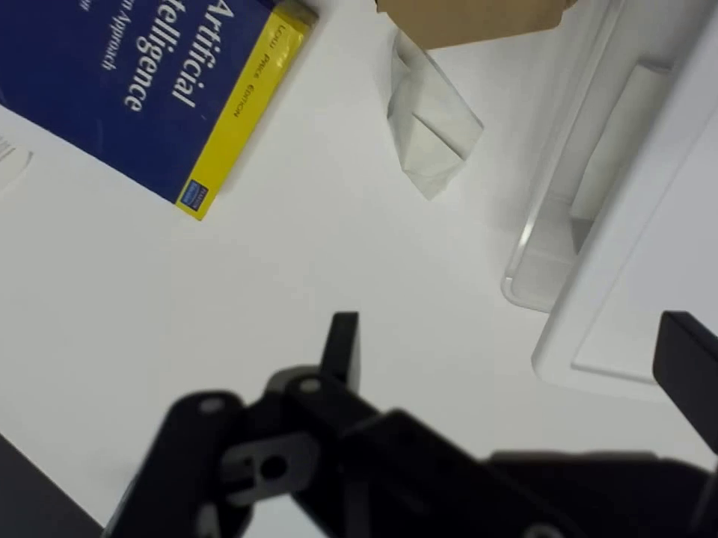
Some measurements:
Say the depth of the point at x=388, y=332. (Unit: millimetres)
557

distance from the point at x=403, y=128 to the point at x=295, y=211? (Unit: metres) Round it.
0.13

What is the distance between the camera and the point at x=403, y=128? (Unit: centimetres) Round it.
42

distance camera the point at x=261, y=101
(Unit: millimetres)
386

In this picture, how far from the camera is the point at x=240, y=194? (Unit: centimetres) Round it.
49

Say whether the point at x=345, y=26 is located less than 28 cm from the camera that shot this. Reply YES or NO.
NO

